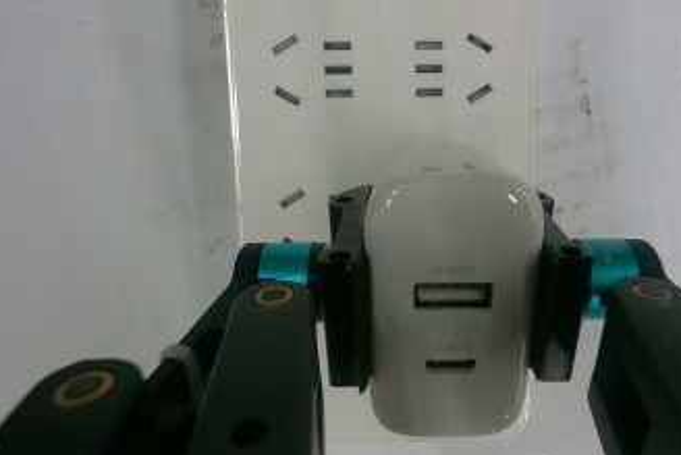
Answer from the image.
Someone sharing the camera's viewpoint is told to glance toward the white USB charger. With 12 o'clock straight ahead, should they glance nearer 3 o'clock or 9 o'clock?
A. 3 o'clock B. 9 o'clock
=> A. 3 o'clock
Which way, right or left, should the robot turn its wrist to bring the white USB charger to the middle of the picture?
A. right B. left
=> A. right
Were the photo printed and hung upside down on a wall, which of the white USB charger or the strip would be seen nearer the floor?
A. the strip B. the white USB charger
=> A. the strip
